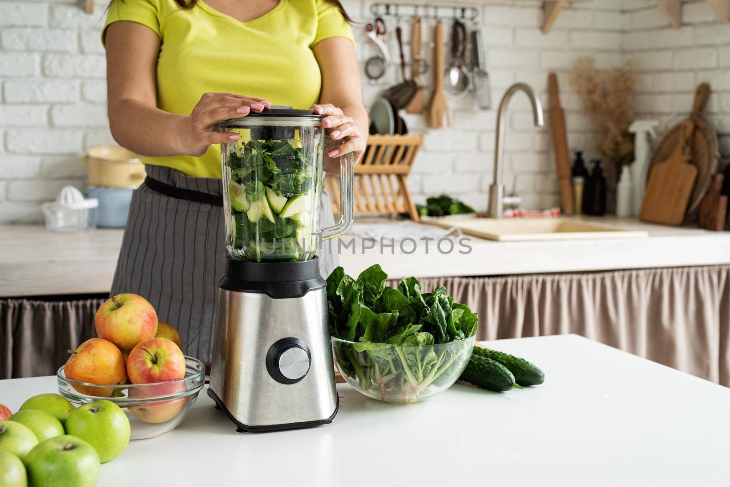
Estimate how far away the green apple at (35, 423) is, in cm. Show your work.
Opposite edges: (10, 419), (64, 433)
Real size ~ 5.3 cm
Apparent size = sqrt((64 - 10)**2 + (433 - 419)**2) = 56 px
Focal length ~ 710 px
Depth = focal length * real size / apparent size = 710 * 5.3 / 56 = 67.2 cm
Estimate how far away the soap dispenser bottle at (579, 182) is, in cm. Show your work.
Opposite edges: (579, 150), (579, 214)
Real size ~ 25.5 cm
Apparent size = 214 - 150 = 64 px
Depth = focal length * real size / apparent size = 710 * 25.5 / 64 = 282.9 cm
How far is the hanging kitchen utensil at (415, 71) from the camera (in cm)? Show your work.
Opposite edges: (420, 17), (414, 114)
Real size ~ 35.6 cm
Apparent size = sqrt((420 - 414)**2 + (114 - 17)**2) = 97 px
Depth = focal length * real size / apparent size = 710 * 35.6 / 97 = 260.6 cm
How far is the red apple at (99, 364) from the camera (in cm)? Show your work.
Opposite edges: (63, 369), (126, 369)
Real size ~ 6.8 cm
Apparent size = 126 - 63 = 63 px
Depth = focal length * real size / apparent size = 710 * 6.8 / 63 = 76.6 cm
